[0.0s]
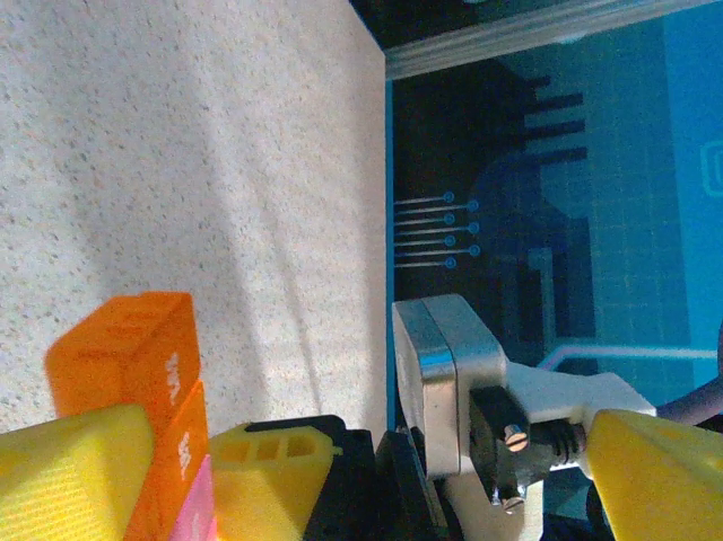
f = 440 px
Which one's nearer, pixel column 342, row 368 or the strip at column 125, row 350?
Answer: strip at column 125, row 350
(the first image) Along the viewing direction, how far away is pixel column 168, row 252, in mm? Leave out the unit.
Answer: 311
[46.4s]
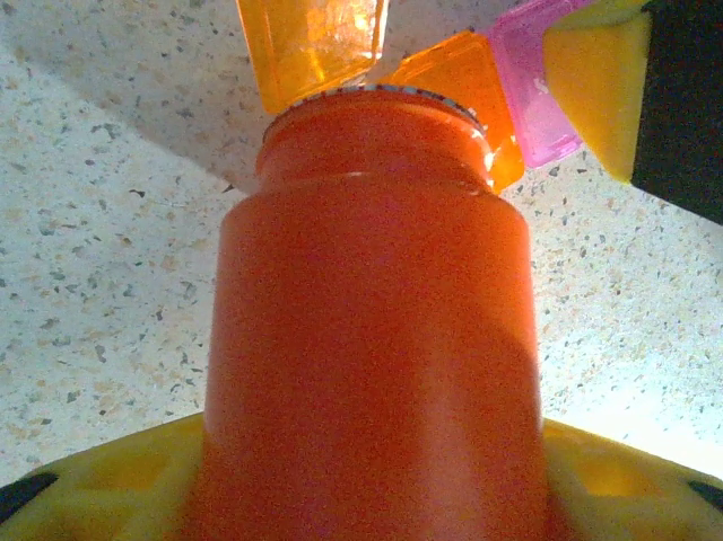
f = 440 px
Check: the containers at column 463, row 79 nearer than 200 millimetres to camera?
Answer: yes
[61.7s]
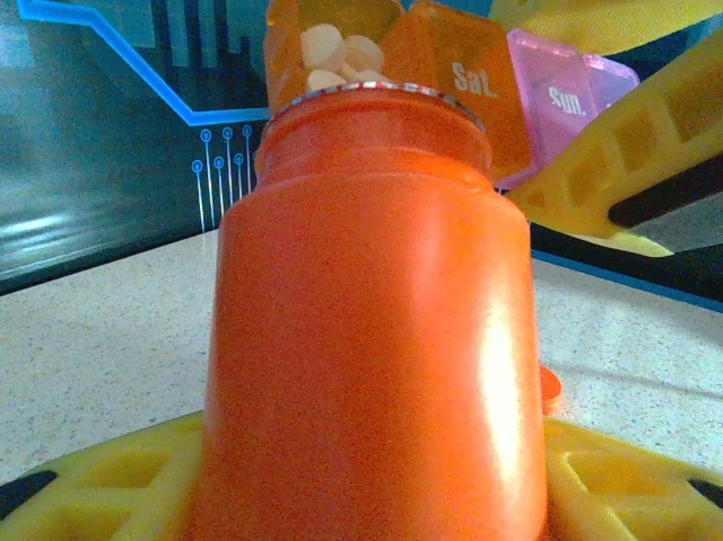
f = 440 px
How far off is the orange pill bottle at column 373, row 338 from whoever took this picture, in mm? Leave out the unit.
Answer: 53
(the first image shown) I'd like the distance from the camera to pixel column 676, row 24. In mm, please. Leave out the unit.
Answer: 619
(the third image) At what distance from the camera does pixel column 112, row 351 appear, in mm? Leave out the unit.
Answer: 366
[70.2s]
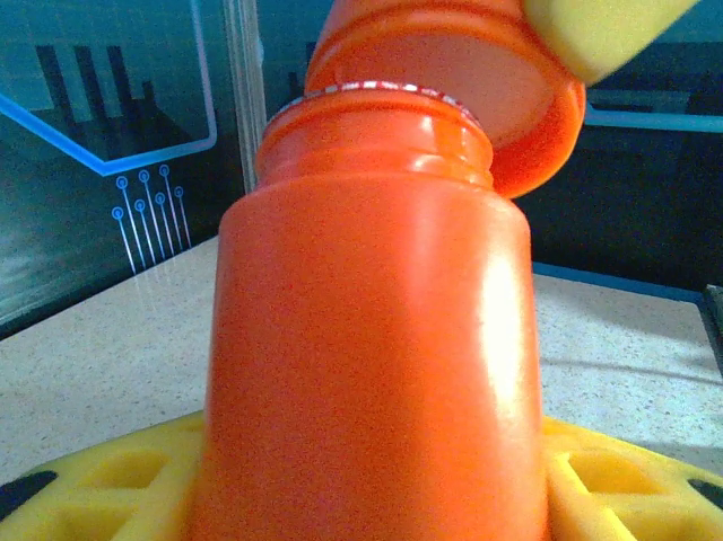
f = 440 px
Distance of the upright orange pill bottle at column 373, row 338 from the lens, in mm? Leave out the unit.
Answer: 50
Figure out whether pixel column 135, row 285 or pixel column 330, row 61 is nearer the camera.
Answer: pixel column 330, row 61
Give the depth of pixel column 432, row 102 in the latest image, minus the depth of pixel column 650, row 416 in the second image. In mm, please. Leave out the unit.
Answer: -139
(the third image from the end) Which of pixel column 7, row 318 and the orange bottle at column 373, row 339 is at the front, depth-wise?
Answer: orange bottle at column 373, row 339
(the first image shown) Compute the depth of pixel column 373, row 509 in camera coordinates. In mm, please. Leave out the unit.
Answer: 153
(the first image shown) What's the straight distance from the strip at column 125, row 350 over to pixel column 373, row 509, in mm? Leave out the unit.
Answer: 106
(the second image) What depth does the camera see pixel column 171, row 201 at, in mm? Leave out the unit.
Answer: 111
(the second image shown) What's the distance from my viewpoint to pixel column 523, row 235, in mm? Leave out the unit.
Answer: 67
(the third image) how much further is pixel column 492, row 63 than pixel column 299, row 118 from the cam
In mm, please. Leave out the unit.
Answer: 39
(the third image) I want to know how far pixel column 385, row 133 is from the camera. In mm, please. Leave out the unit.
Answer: 61
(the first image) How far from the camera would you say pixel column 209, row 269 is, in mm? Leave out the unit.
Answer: 348
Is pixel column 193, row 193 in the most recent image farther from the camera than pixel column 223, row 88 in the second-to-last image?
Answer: yes
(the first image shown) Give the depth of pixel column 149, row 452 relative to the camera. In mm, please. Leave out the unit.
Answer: 98
